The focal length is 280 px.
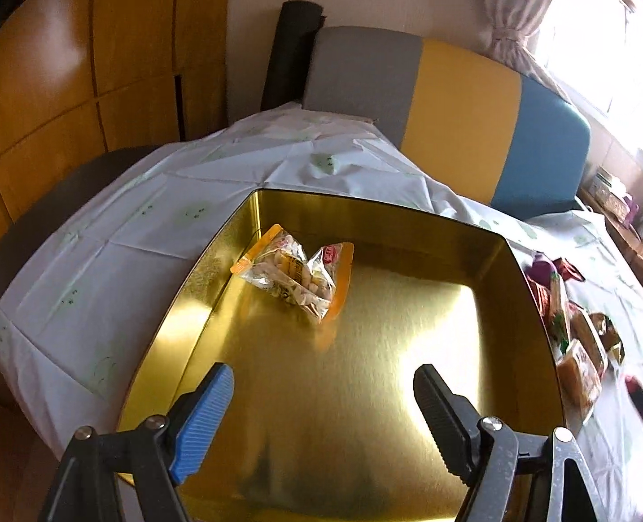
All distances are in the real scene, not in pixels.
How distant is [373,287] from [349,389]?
102mm

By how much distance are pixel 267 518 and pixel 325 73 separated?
42.55 inches

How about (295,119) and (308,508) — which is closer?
(308,508)

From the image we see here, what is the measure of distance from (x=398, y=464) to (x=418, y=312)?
0.133 meters

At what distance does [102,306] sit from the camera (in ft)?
0.683

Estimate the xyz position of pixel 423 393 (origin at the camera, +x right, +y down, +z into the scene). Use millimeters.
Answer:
(40, 50, 92)

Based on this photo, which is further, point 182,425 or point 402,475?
point 402,475

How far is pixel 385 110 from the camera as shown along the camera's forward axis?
32.22 inches

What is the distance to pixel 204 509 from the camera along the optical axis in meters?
0.104

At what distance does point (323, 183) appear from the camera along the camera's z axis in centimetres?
38.5

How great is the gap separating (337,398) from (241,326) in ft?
0.304

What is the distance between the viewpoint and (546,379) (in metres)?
0.140

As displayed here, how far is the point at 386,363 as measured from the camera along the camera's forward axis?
7.62 inches

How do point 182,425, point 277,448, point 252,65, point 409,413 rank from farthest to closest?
point 252,65
point 409,413
point 277,448
point 182,425

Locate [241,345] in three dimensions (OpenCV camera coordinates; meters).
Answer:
(-0.061, 0.063, 0.195)

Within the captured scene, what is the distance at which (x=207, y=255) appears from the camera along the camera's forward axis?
200 millimetres

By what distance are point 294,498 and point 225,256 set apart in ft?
0.644

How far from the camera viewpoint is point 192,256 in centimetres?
26.6

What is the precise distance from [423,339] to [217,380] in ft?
0.571

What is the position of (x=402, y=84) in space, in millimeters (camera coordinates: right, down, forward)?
(267, -604, 760)

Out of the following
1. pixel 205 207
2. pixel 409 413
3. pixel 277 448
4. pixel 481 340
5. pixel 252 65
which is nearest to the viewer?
pixel 277 448

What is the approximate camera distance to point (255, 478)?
4.95 inches

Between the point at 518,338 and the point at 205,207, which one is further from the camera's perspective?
the point at 205,207
